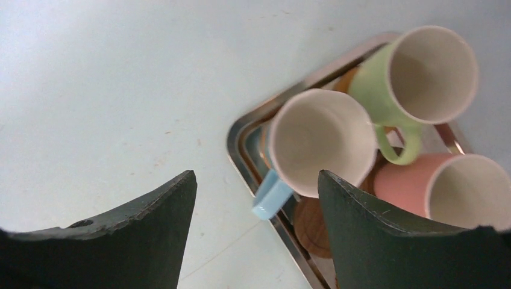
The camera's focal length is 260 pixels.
**Name the horizontal direction in the image that the light green cup located at (414, 84) should be moved to align with the gripper.**
left

**What camera-frame translation would place the light green cup located at (414, 84) exactly where the pink cup located at (451, 188) is (left/right, up/down, forward/back)? Give it in centimetres. Positive means right and down and forward.**
[+3.7, +10.5, -0.2]

